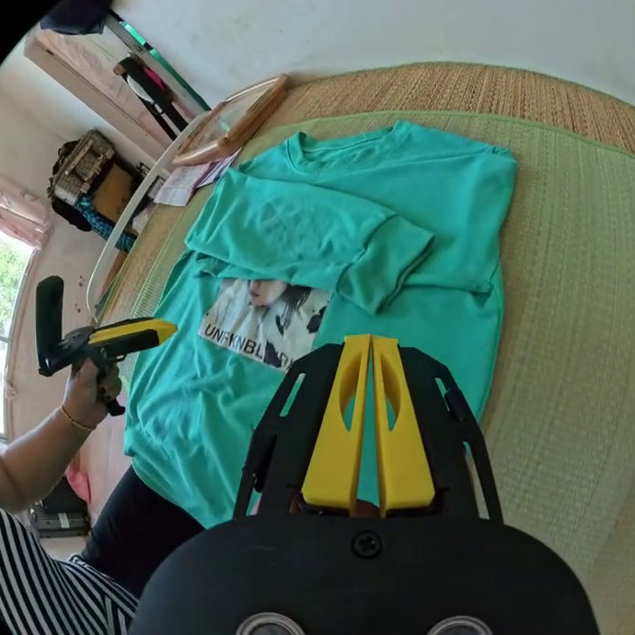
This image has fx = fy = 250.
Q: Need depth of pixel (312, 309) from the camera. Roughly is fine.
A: It's 36 centimetres away.
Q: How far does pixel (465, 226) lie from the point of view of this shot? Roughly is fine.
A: 27 centimetres.
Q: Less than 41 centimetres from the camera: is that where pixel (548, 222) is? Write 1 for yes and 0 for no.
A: 1
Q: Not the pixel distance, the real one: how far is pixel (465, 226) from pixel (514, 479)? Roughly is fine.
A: About 30 centimetres, straight-line.
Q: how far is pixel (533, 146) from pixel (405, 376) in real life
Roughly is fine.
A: About 48 centimetres.
